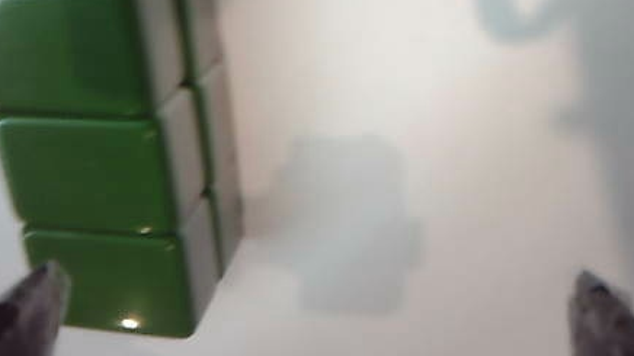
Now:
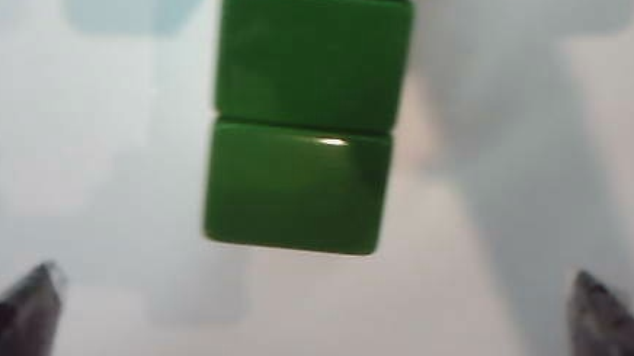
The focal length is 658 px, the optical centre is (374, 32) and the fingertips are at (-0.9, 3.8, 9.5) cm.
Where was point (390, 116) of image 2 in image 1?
[168, 222]
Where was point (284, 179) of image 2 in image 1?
[94, 277]
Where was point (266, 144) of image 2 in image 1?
[70, 248]
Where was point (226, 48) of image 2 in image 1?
[11, 169]
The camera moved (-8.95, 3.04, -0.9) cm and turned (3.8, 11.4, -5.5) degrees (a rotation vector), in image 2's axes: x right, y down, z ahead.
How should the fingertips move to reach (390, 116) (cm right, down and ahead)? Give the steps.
Same point in image 1: (168, 222)
Lens distortion: small
With the camera's turn undone = (168, 222) rotated by (-3.8, -11.4, 5.5) degrees = (-16, 261)
Shift in x = -16 - 390 = -406 px
Pixels from centre = -16 - 374 = -390 px
Depth = (focal length * move right - pixels from centre * move ahead) / shift = (658 * (-8.95) - (-390) * (-0.9)) / (-406) = (-5889.1 - 351) / (-406) = -6240.1 / (-406) = 15.4 cm
Right of the camera = (x - centre x) * depth / focal length = (390 - 374) * 15.4 / 658 = 0.4 cm
Down from the camera = (y - centre y) * depth / focal length = (116 - 32) * 15.4 / 658 = 2.0 cm
Offset = (right, down, depth) - fingertips = (0.4, 2.0, 15.4) - (-0.9, 3.8, 9.5) = (1.3, -1.8, 5.9) cm
Would closing now pinch that exact spot? no
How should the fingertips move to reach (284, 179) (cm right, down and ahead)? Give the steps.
Same point in image 1: (94, 277)
Lens distortion: small
With the camera's turn undone = (94, 277) rotated by (-3.8, -11.4, 5.5) degrees = (-118, 322)
Shift in x = -118 - 284 = -402 px
Pixels from centre = -118 - 374 = -492 px
Depth = (focal length * move right - pixels from centre * move ahead) / shift = (658 * (-8.95) - (-492) * (-0.9)) / (-402) = (-5889.1 - 442.8) / (-402) = -6331.9 / (-402) = 15.8 cm
Right of the camera = (x - centre x) * depth / focal length = (284 - 374) * 15.8 / 658 = -2.2 cm
Down from the camera = (y - centre y) * depth / focal length = (179 - 32) * 15.8 / 658 = 3.5 cm
Offset = (right, down, depth) - fingertips = (-2.2, 3.5, 15.8) - (-0.9, 3.8, 9.5) = (-1.3, -0.3, 6.3) cm
Would closing now pinch that exact spot? no
